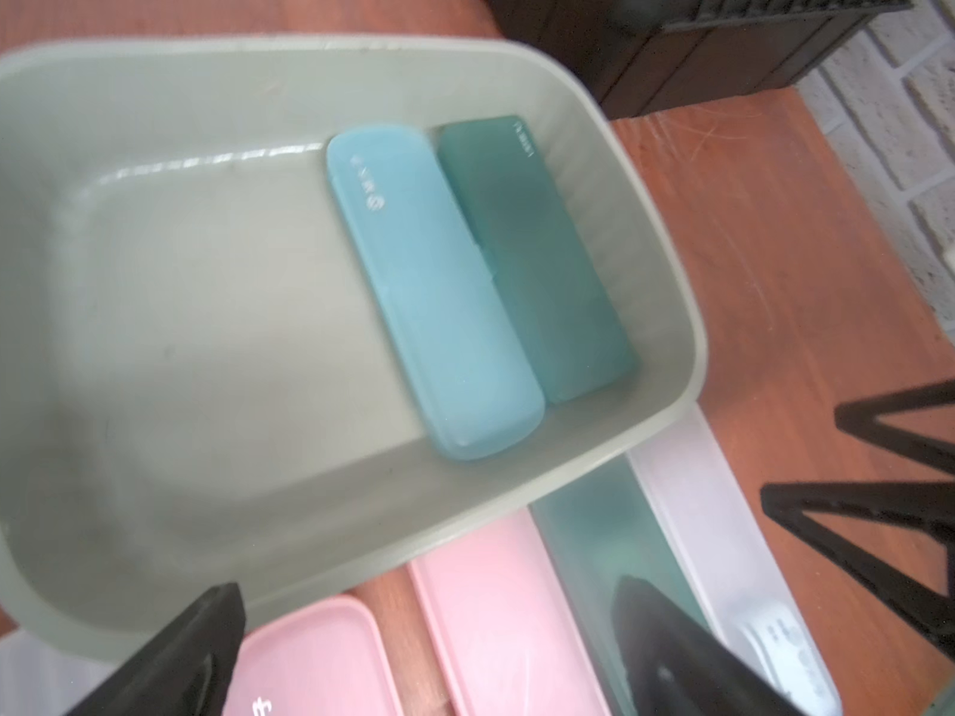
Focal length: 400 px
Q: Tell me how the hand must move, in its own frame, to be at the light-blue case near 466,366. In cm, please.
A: Shift 2.0cm to the right, 2.1cm down and 15.1cm forward.
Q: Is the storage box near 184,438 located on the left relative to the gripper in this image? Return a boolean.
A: True
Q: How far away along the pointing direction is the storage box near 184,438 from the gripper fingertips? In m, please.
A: It's 0.103m.
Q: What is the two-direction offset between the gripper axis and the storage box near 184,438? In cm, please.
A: To center the storage box near 184,438 on the tool axis, the gripper moves 12.6cm to the left and 3.4cm down.
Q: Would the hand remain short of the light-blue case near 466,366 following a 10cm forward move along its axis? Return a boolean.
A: True
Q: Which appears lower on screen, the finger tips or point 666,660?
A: In the photo, point 666,660 appears lower than the finger tips.
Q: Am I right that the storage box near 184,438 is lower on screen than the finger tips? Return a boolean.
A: False.
